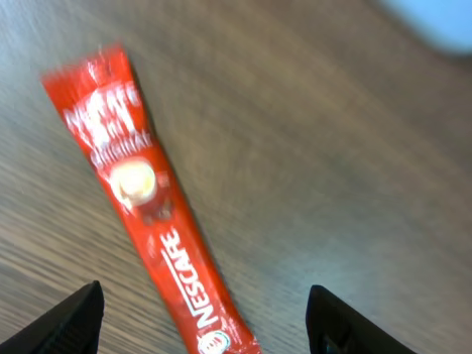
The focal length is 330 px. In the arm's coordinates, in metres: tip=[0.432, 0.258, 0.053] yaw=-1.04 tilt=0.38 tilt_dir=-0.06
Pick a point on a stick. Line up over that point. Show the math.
Stick: at (152, 242)
Spot straight below the gripper: (178, 242)
Gap right in the image ≈ -0.011 m
Gap up in the image ≈ 0.001 m
Image right, in the arm's axes = (cos(yaw), sin(yaw)) = (cos(-1.04), sin(-1.04)) = (0.506, -0.862)
Image up, in the arm's axes = (-sin(yaw), cos(yaw)) = (0.862, 0.506)
Move = gap right × image right + gap up × image up = -0.011 × (0.506, -0.862) + 0.001 × (0.862, 0.506) = (-0.005, 0.010) m
Goal = tip + move = (0.432, 0.258) + (-0.005, 0.010) = (0.427, 0.268) m
Length of the move = √((-0.005)² + 0.010²) = 0.011 m
Lined up before the move (within 0.02 m)? 0.011 < 0.02, so yes
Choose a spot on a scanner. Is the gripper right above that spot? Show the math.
Scanner: at (465, 20)
Spot straight below the gripper: (178, 242)
Gap right in the image ≈ 0.151 m
Gap up in the image ≈ 0.110 m
Image right, in the arm's axes = (cos(yaw), sin(yaw)) = (cos(-1.04), sin(-1.04)) = (0.506, -0.862)
Image up, in the arm's axes = (-sin(yaw), cos(yaw)) = (0.862, 0.506)
Move = gap right × image right + gap up × image up = 0.151 × (0.506, -0.862) + 0.110 × (0.862, 0.506) = (0.171, -0.075) m
Goal = tip + move = (0.432, 0.258) + (0.171, -0.075) = (0.603, 0.183) m
Length of the move = √(0.171² + (-0.075)²) = 0.187 m
Lined up (within 0.02 m)? 0.187 ≥ 0.02, so no
